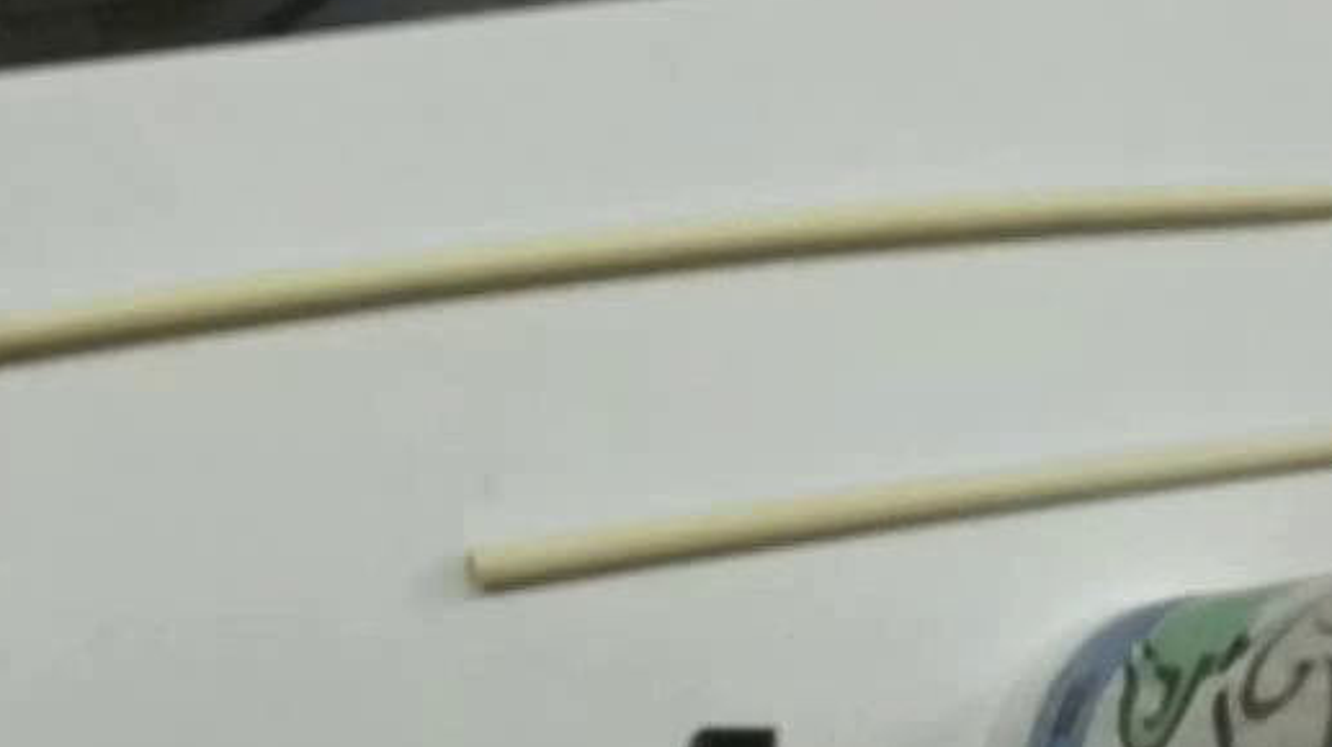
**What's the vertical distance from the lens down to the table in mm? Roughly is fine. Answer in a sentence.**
The lens's height over the table is 251 millimeters.

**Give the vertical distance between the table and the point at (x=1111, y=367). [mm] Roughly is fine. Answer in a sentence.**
The point at (x=1111, y=367) is 0 millimeters above the table.

